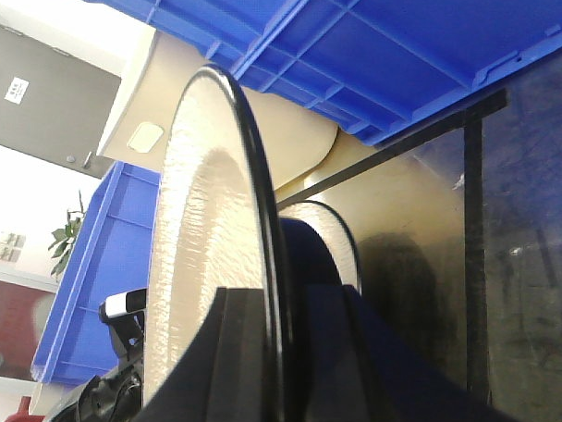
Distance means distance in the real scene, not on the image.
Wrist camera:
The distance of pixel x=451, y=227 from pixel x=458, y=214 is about 11 millimeters.
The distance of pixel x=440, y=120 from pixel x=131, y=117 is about 308 millimeters.
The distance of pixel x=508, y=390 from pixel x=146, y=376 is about 206 millimeters.
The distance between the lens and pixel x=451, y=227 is 341 millimeters.
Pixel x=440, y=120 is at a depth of 393 millimeters.
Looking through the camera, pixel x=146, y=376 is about 272 millimeters away.
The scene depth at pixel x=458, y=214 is 339 millimeters.
